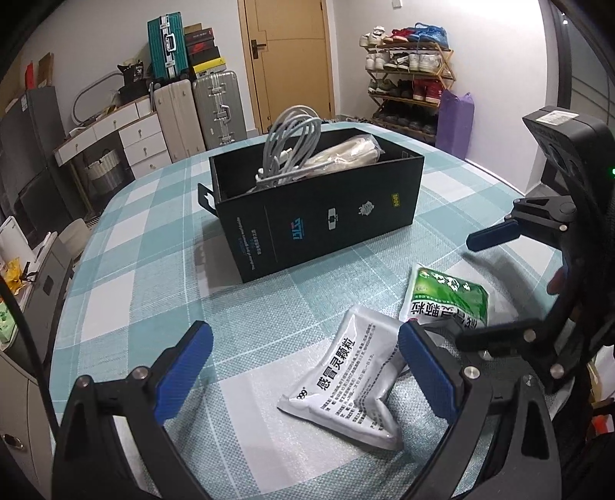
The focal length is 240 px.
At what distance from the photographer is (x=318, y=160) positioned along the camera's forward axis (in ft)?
0.70

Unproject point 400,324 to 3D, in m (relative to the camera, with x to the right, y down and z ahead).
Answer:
(0.059, 0.043, 0.135)

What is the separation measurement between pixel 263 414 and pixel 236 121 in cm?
195.5

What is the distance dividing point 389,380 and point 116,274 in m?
0.28

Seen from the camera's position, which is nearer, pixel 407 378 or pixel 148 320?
pixel 407 378

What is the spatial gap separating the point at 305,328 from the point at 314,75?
2736 millimetres

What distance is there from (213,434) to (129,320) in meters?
0.13

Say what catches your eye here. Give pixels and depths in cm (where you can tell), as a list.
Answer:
- open black cardboard box (318, 215): 17.4 cm
- coiled white cable (288, 146)
- grey-white foil medicine sachet (349, 381): 11.8 cm

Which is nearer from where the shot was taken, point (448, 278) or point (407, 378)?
point (407, 378)

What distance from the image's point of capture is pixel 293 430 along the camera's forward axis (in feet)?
0.34

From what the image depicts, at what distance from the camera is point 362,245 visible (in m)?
0.21

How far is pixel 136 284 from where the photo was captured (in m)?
0.19

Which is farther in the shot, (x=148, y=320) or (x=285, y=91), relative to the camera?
(x=285, y=91)

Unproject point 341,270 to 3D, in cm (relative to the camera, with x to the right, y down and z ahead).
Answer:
(2.8, 1.2, 18.9)

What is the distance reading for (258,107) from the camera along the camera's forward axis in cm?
203.1

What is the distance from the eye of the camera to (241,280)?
0.19 meters

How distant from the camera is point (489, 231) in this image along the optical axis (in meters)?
0.16

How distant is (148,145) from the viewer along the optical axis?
137.9cm
